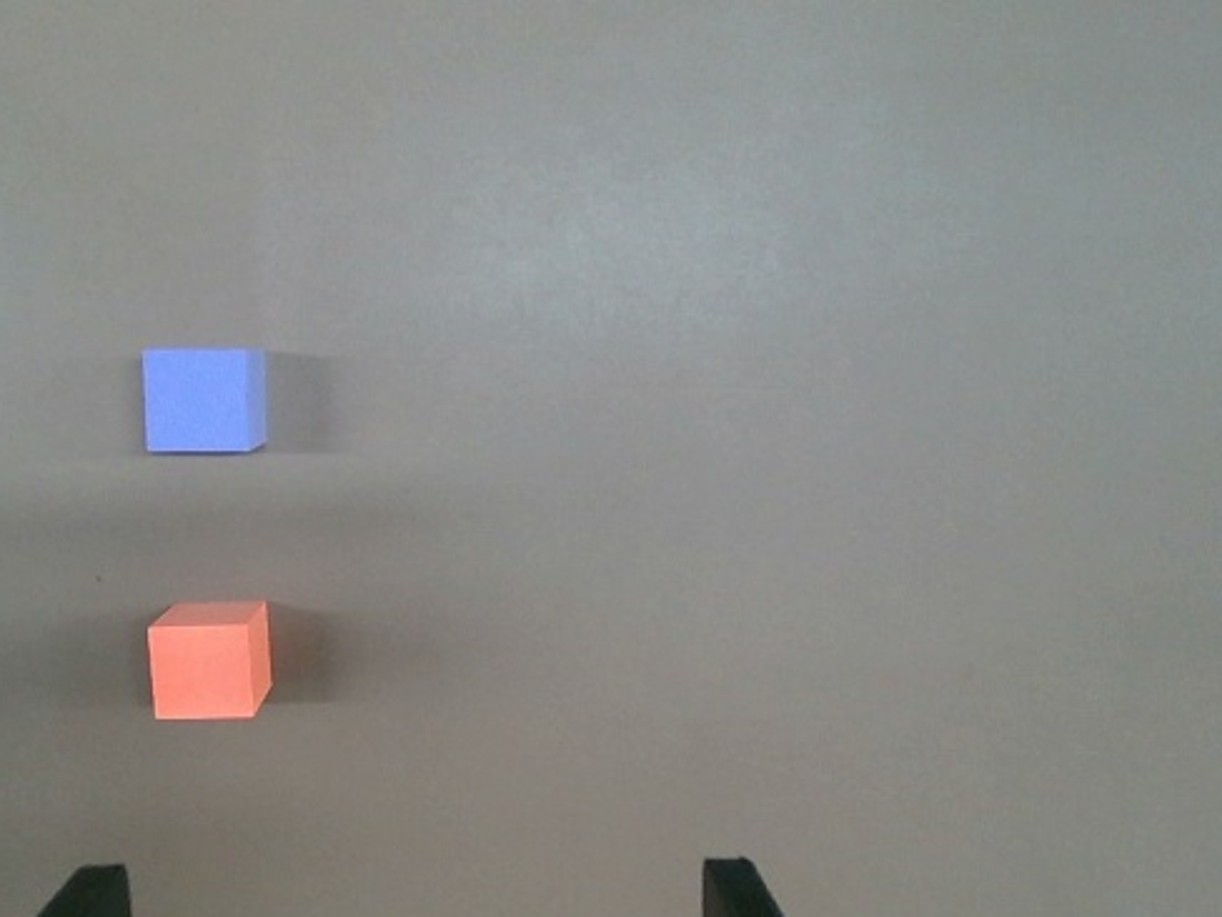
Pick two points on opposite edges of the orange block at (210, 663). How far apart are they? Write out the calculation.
Actual size ≈ 7.5 cm
Edge pixels: (210, 602), (210, 720)
Size in pixels = 720 - 602 = 118 px
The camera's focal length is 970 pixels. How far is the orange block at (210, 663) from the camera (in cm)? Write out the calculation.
Depth = focal length · actual size / size in pixels = 970 · 7.5 / 118 = 61.7 cm
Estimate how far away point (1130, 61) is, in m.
0.594
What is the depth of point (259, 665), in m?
0.619
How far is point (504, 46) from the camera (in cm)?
58.8
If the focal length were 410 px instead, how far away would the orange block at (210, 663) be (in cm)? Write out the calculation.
Depth = focal length · actual size / size in pixels = 410 · 7.5 / 118 = 26.1 cm
